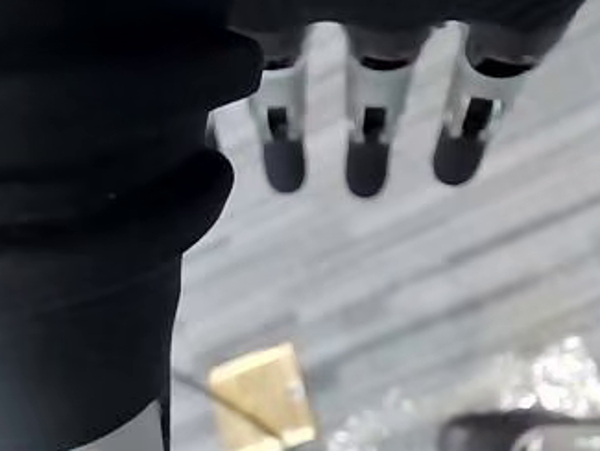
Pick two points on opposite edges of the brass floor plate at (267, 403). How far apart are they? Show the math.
True span ≈ 11.5 cm
Endpoints: (217, 417), (306, 393)
Apparent span = √((306 − 217)² + (417 − 393)²) = 92 px
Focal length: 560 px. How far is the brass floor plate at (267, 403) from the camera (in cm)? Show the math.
Distance from the camera = focal length × true span ÷ apparent span = 560 × 11.5 ÷ 92 = 70.0 cm
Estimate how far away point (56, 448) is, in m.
0.091
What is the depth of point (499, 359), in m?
0.607
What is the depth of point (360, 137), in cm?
18.5
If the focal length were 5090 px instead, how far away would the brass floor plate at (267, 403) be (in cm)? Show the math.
Distance from the camera = focal length × true span ÷ apparent span = 5090 × 11.5 ÷ 92 = 636.2 cm
